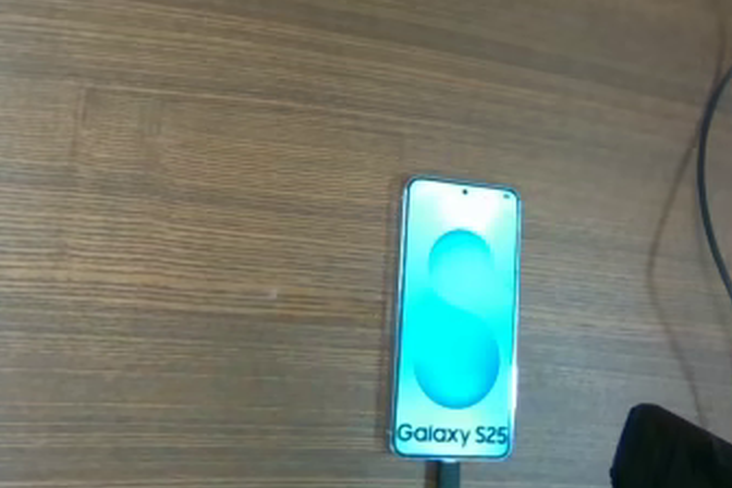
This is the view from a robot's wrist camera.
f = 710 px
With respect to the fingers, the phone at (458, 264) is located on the right.
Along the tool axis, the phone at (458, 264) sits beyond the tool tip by 25.4 centimetres.
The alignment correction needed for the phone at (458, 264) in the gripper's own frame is 9.7 centimetres to the right and 12.9 centimetres down.
